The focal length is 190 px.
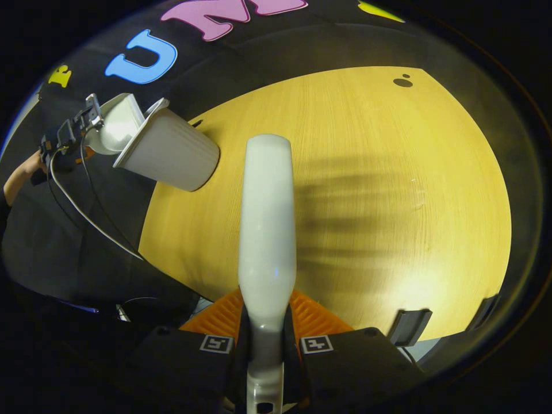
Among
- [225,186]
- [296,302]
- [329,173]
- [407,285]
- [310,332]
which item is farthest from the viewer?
[225,186]

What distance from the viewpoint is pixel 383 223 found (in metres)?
0.250

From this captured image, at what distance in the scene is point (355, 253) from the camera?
256 millimetres

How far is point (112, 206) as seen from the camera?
0.641 m

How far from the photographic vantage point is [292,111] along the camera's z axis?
0.429 meters

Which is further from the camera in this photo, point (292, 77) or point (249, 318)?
point (292, 77)

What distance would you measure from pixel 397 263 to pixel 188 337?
277mm

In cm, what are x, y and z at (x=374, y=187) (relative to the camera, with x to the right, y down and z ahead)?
(16.5, -3.7, 27.4)

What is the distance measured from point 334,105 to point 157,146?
1.409ft

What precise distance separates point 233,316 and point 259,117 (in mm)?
552

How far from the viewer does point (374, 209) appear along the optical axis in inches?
10.39

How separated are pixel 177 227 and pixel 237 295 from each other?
1.554 ft

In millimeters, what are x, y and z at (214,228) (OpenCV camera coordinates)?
(-146, 58, 419)

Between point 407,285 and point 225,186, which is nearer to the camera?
point 407,285

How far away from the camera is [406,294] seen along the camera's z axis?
193 millimetres

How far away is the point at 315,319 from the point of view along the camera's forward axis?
0.291 feet

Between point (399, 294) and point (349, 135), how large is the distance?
1.105ft

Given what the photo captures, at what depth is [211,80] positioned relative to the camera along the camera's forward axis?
0.498 metres

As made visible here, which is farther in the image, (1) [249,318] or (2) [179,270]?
(2) [179,270]

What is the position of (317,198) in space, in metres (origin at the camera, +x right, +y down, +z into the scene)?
(0.073, -0.017, 0.319)

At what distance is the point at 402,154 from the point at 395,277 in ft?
0.769

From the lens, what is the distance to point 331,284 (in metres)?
0.256

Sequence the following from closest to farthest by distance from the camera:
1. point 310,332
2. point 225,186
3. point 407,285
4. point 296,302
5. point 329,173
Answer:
1. point 310,332
2. point 296,302
3. point 407,285
4. point 329,173
5. point 225,186
